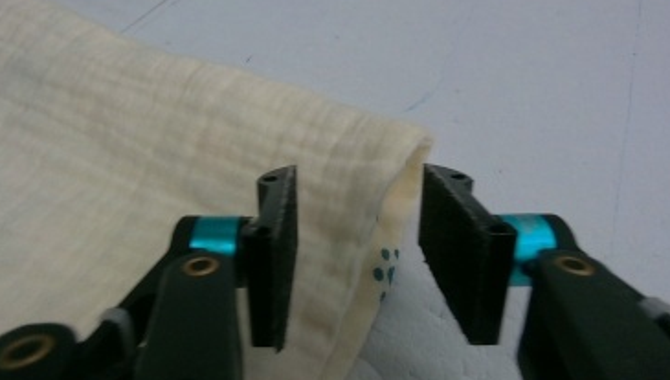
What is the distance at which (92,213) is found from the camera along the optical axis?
0.124 metres

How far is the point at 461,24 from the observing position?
0.603 feet

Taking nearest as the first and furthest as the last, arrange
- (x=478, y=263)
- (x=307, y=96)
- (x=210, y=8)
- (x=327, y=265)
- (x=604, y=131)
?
1. (x=478, y=263)
2. (x=327, y=265)
3. (x=307, y=96)
4. (x=604, y=131)
5. (x=210, y=8)

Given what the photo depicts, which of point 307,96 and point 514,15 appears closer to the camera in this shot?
point 307,96

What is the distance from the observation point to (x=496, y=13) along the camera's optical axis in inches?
7.45

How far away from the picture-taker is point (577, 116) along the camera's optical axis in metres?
0.157

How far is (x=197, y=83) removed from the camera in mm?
128

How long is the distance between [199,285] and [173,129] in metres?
0.086

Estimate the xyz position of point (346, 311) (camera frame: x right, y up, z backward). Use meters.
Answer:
(0.003, -0.033, -0.111)

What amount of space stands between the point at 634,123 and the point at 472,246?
0.412ft

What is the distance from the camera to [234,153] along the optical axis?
4.37 inches

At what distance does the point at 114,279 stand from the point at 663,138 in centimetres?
19.6

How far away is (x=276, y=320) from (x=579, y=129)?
0.451ft

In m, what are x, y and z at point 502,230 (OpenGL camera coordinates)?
(0.029, -0.007, -0.071)

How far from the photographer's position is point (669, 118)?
158mm

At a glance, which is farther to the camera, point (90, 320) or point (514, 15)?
point (514, 15)

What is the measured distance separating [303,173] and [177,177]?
0.053 m

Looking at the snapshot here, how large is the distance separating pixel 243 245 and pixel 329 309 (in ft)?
0.149

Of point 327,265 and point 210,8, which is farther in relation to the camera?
point 210,8

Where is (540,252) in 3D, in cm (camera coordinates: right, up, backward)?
(3.6, -1.1, -7.2)

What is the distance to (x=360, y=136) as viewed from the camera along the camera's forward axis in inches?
4.14

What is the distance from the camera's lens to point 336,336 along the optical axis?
0.108 m

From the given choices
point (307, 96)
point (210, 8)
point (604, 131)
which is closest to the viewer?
point (307, 96)
